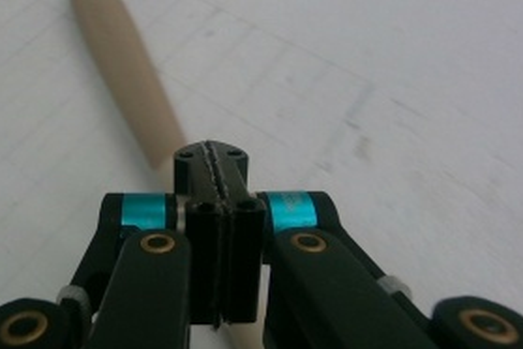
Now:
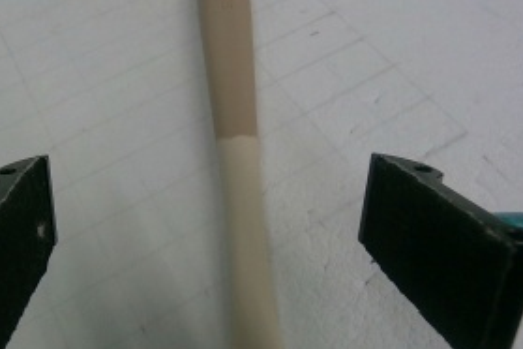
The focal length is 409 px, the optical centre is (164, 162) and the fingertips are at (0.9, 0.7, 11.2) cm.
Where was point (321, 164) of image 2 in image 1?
[264, 154]
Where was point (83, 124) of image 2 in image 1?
[12, 198]
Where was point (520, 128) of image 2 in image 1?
[410, 67]
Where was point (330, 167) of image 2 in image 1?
[274, 155]
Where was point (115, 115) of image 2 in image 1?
[44, 176]
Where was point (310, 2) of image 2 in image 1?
[194, 6]
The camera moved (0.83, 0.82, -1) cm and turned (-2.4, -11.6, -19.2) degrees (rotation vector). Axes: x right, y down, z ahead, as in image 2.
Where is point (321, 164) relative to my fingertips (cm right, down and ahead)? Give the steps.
In image 1: (264, 154)
Lens distortion: small
Without the rotation = (264, 154) rotated by (2.4, 11.6, 19.2) degrees = (356, 186)
Parallax in x = 356 - 321 = 35 px
Pixels from centre = 356 - 164 = 192 px
Depth = (focal length * move right - pixels from centre * move ahead) / parallax = (409 * 0.83 - 192 * (-1)) / 35 = (339.47 - (-192)) / 35 = 531.47 / 35 = 15.2 cm
Right of the camera = (x - centre x) * depth / focal length = (321 - 164) * 15.2 / 409 = 5.8 cm
Down from the camera = (y - centre y) * depth / focal length = (164 - 162) * 15.2 / 409 = 0.1 cm
From the fingertips = (right, down, depth) - fingertips = (5.8, 0.1, 15.2) - (0.9, 0.7, 11.2) = (4.9, -0.6, 4.0) cm
Between the fingers? no
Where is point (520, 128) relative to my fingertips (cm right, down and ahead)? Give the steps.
In image 1: (410, 67)
Lens distortion: small
Without the rotation = (410, 67) rotated by (2.4, 11.6, 19.2) degrees = (567, 149)
Parallax in x = 567 - 520 = 47 px
Pixels from centre = 567 - 164 = 403 px
Depth = (focal length * move right - pixels from centre * move ahead) / parallax = (409 * 0.83 - 403 * (-1)) / 47 = (339.47 - (-403)) / 47 = 742.47 / 47 = 15.8 cm
Right of the camera = (x - centre x) * depth / focal length = (520 - 164) * 15.8 / 409 = 13.8 cm
Down from the camera = (y - centre y) * depth / focal length = (128 - 162) * 15.8 / 409 = -1.3 cm
From the fingertips = (right, down, depth) - fingertips = (13.8, -1.3, 15.8) - (0.9, 0.7, 11.2) = (12.9, -2.0, 4.6) cm
Between the fingers? no
